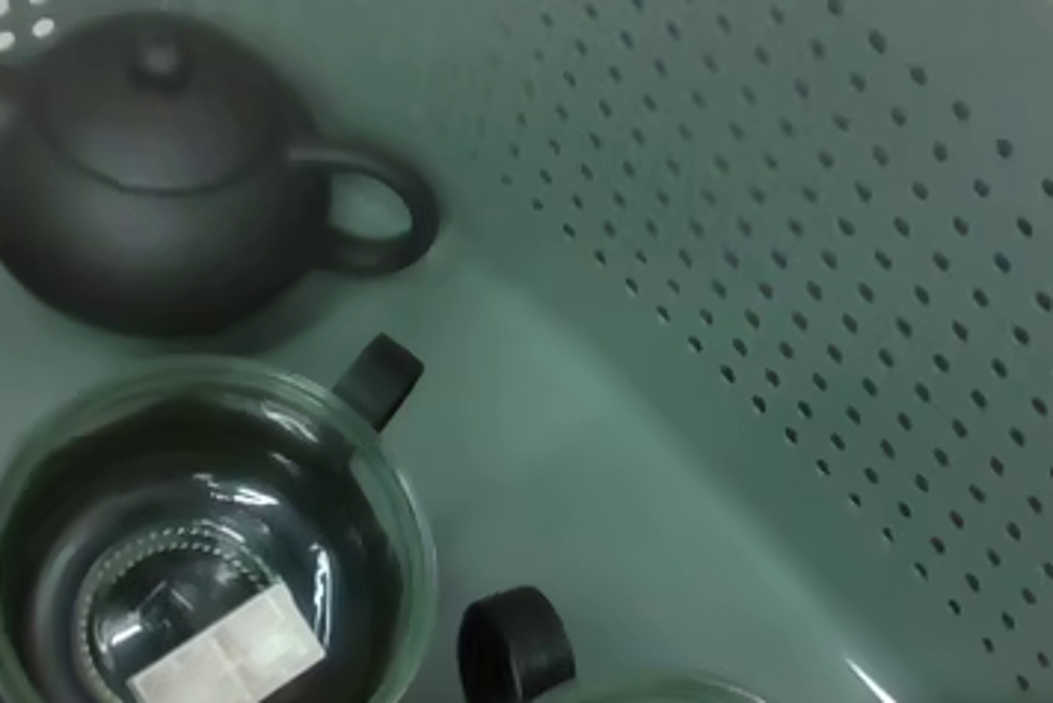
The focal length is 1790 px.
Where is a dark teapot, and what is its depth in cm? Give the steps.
Pixel: (152, 173)
Opposite edges: (143, 14), (241, 316)
Span in the image = sqrt((241 - 143)**2 + (316 - 14)**2) = 318 px
Physical span ~ 7.1 cm
Depth = focal length * physical span / span in the image = 1790 * 7.1 / 318 = 40.0 cm
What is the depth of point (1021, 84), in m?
0.302
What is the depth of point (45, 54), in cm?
40.5
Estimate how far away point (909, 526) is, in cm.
38.2
